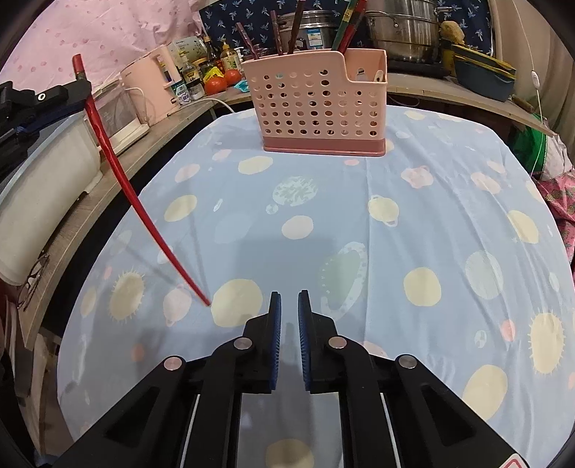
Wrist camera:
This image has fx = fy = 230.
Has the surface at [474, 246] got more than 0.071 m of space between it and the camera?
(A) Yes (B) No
A
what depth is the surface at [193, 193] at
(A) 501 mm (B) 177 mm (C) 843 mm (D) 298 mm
D
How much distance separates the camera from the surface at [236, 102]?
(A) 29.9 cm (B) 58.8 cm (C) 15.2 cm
B
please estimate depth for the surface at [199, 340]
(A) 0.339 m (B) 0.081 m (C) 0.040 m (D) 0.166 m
D
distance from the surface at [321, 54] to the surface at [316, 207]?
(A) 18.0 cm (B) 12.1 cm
A
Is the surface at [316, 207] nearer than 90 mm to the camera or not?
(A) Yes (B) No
B
